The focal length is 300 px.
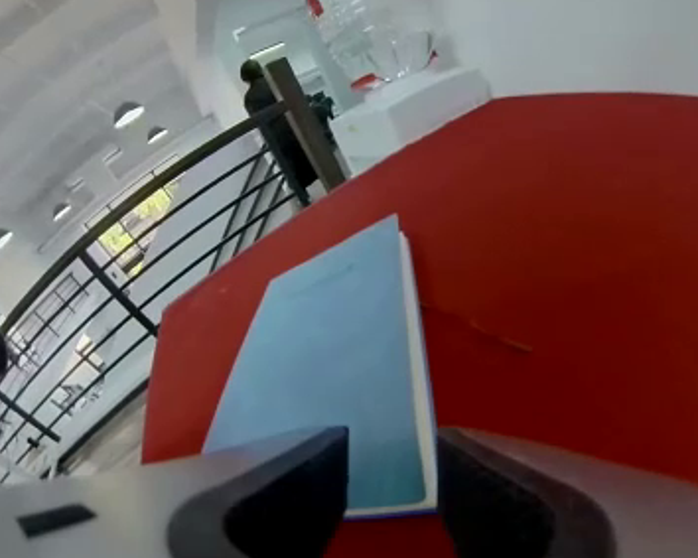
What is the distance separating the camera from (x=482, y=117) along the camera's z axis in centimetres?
48.2

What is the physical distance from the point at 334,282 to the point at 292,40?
5.428 metres

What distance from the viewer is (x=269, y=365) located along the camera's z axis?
199mm

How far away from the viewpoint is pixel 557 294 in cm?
14.6

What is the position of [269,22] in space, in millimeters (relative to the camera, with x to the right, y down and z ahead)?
(-1335, -3970, 3766)

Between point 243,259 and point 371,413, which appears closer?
point 371,413

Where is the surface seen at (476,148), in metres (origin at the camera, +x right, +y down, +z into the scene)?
(0.173, -0.182, 0.369)

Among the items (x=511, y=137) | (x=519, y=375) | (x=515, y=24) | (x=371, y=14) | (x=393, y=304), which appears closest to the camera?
(x=519, y=375)

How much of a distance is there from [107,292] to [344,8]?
2134 mm

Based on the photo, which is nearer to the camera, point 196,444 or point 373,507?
point 373,507

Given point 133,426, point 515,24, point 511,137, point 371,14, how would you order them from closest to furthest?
point 511,137, point 515,24, point 371,14, point 133,426

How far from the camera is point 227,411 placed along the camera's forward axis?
0.189 meters

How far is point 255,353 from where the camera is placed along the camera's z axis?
0.728 feet

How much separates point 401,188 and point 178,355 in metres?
0.335

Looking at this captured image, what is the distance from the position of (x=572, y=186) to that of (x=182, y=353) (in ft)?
1.395

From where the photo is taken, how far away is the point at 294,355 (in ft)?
0.624

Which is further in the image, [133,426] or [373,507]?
[133,426]

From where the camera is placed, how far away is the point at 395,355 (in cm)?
14.9

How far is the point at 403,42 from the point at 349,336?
64.9 centimetres

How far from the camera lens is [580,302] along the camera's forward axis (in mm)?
135

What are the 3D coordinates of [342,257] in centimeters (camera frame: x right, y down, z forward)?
(-0.6, -1.9, 25.4)

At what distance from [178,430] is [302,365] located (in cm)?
13.5

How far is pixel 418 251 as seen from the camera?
0.245 meters
